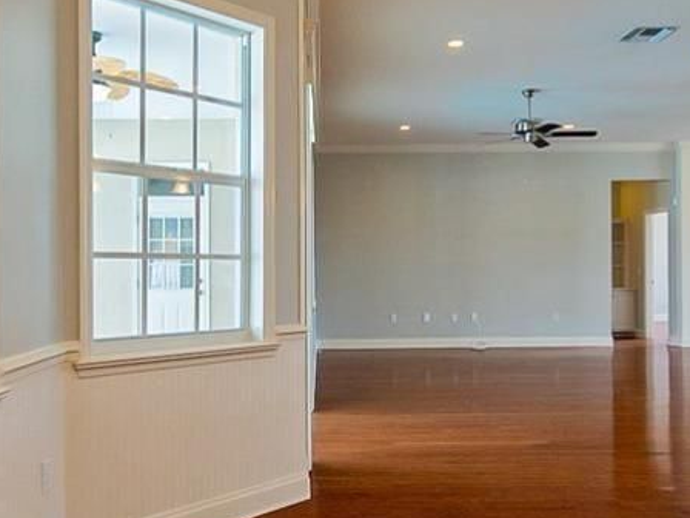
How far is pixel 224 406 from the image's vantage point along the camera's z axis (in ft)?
10.4

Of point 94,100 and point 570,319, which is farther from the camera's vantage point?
point 570,319

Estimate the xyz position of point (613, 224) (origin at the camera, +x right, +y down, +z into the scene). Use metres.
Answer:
(4.32, -0.56, 12.66)

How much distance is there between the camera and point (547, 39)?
18.7 feet

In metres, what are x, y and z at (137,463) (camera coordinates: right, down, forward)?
(-0.84, 0.83, 2.84)

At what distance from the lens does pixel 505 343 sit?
420 inches

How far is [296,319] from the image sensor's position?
3.58 metres

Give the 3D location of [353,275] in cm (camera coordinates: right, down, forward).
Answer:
(7, 23, 1038)

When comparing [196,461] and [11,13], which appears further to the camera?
[196,461]

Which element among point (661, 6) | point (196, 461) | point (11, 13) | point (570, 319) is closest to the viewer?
point (11, 13)

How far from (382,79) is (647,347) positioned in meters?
6.20

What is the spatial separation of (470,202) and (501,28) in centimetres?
535

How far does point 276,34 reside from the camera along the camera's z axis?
3.43 meters

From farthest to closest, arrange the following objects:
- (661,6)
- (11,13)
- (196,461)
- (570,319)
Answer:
1. (570,319)
2. (661,6)
3. (196,461)
4. (11,13)

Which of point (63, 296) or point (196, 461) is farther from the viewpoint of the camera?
point (196, 461)

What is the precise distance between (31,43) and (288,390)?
76.8 inches

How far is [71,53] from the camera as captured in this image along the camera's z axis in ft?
8.61

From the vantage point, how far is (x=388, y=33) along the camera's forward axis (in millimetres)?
5310

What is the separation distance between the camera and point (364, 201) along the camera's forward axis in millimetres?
10438

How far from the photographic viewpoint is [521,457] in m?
4.69

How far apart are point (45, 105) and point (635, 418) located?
200 inches

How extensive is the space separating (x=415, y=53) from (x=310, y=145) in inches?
55.6

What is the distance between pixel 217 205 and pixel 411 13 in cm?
237
